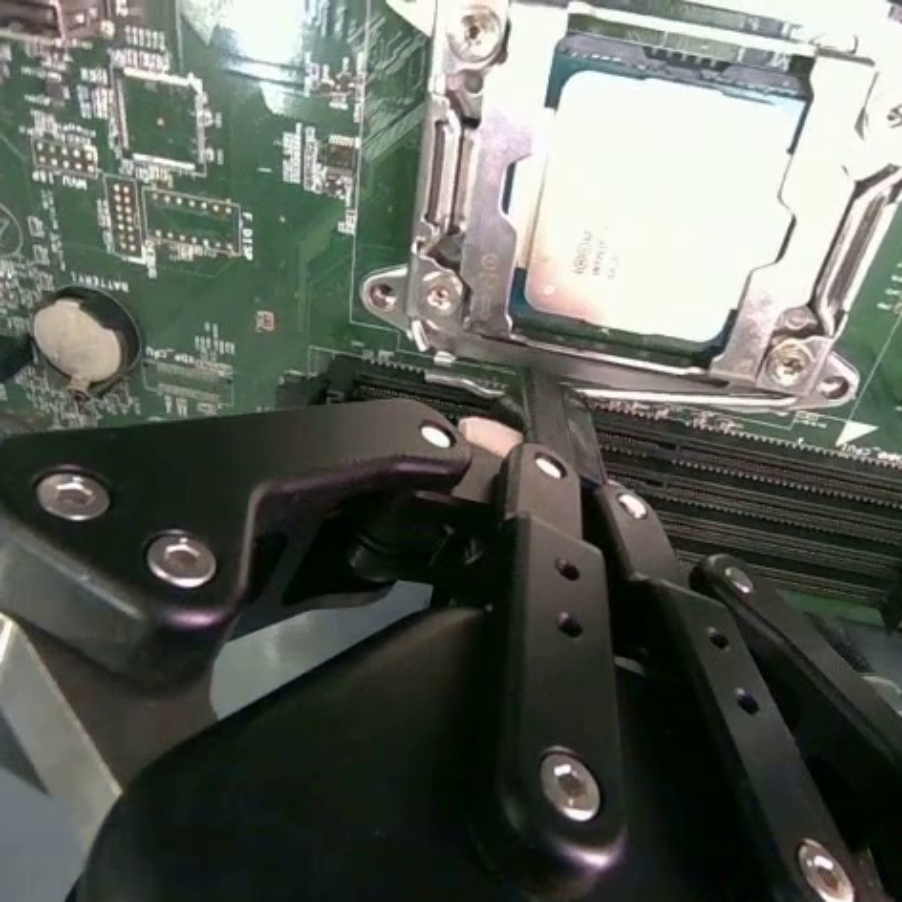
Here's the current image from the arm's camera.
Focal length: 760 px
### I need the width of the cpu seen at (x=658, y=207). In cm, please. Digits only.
4.4

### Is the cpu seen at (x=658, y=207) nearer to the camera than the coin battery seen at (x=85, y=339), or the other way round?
cpu

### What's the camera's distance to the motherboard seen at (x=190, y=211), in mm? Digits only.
153

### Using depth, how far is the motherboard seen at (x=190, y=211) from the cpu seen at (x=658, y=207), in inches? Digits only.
3.7

